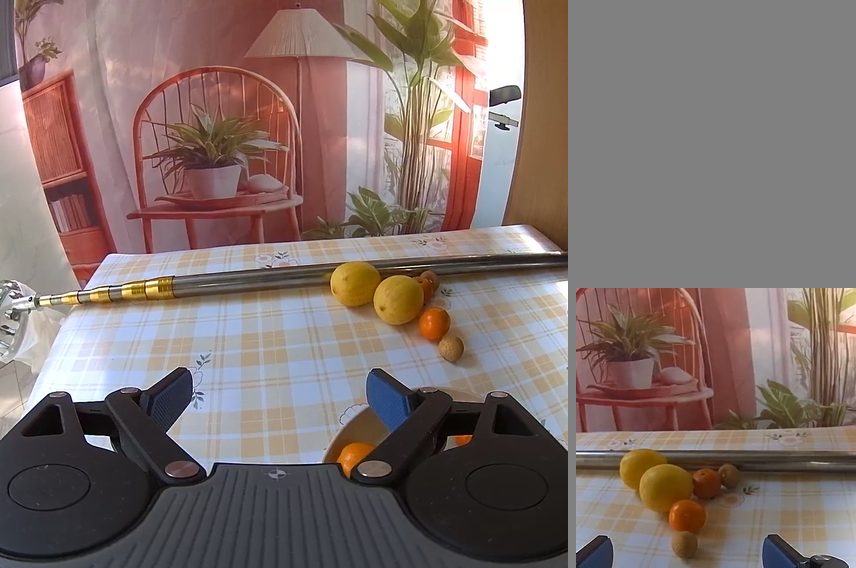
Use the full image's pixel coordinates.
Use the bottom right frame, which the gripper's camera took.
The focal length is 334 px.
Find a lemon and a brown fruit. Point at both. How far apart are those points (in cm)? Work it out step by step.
Lemon: pixel (665, 487), depth: about 36.6 cm
Brown fruit: pixel (684, 545), depth: about 31.5 cm
Gap in the image plane: about 5.6 cm
Depth gap = 36.6 - 31.5 = 5.1 cm
Total distance = sqrt(gap in the image plane^2 + depth gap^2) = sqrt(5.6^2 + 5.1^2) = 7.6 cm
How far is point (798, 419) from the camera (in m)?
0.801
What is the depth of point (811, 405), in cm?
77.0
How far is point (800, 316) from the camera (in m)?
0.668
